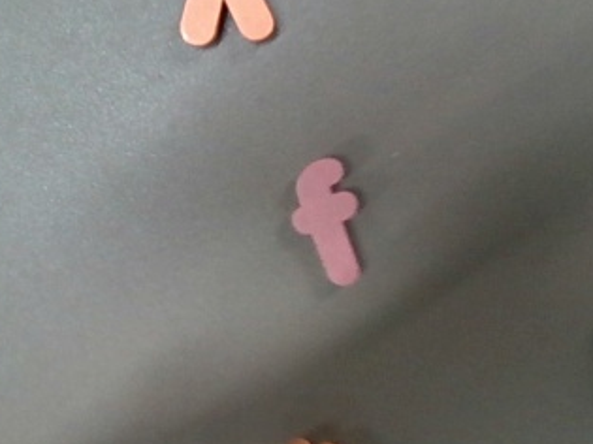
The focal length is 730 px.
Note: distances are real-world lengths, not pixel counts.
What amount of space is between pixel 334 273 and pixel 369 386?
0.036m

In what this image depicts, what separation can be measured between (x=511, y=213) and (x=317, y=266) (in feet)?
0.178

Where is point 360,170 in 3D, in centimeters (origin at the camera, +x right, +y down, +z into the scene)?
(1.7, -1.3, 19.3)

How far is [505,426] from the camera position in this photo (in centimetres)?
20.5

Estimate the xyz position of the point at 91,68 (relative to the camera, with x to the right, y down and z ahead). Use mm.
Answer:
(-52, -38, 187)

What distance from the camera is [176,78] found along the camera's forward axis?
0.619ft

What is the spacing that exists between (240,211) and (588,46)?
3.96 inches

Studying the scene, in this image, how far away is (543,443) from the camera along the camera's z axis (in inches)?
8.14

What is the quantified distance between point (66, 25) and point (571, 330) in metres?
0.157

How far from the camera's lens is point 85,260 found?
0.194 meters

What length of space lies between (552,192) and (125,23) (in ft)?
0.393

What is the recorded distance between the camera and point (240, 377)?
0.200 meters

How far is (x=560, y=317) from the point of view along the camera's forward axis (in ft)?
0.661

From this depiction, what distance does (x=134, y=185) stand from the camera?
0.192 metres

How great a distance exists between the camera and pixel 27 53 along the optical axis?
186mm

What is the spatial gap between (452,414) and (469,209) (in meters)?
0.059

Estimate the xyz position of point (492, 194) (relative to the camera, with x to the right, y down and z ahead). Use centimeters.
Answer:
(5.3, -0.7, 19.6)

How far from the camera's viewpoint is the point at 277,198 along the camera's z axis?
194 mm
